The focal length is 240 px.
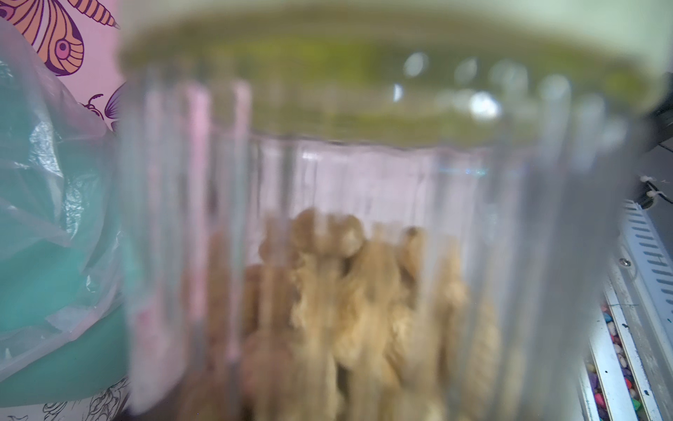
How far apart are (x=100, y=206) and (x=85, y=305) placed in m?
0.07

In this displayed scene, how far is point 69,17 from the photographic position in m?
0.39

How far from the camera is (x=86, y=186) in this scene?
0.16 meters

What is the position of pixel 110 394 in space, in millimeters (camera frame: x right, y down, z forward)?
(-227, 187, 249)

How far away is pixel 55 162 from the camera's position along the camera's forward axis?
0.15 meters

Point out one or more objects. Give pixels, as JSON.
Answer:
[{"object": "jar", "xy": [364, 181]}, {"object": "green lid", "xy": [364, 91]}]

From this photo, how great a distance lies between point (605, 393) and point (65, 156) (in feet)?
1.54

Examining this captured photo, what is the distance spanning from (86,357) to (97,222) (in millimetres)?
121

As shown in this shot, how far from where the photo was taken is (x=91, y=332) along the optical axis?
19.5 cm

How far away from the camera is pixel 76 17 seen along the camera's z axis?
39.9 cm

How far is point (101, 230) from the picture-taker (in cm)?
17.4

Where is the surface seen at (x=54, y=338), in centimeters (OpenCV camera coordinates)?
(-18.1, 8.3, 15.8)

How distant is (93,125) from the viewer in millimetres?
179

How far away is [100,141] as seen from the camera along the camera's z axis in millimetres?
179
